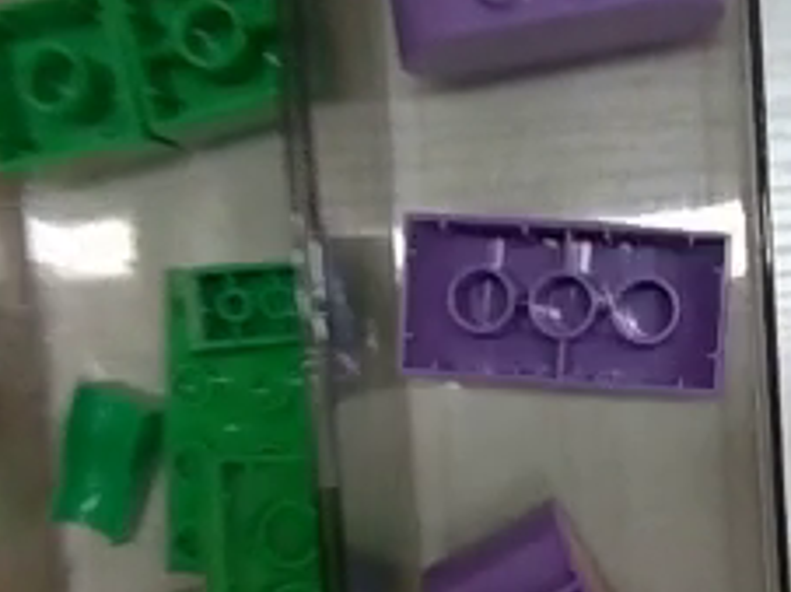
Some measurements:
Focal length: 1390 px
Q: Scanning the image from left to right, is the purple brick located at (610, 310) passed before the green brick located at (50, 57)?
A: no
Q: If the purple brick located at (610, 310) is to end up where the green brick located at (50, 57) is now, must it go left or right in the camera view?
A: left
